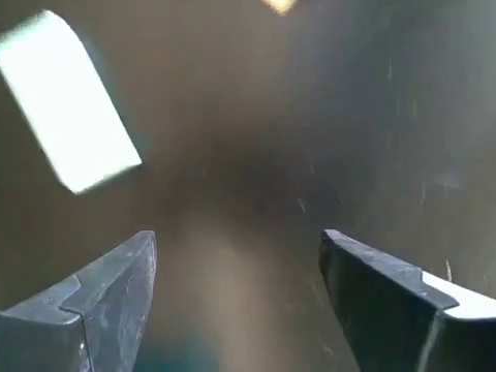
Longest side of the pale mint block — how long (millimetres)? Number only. 74
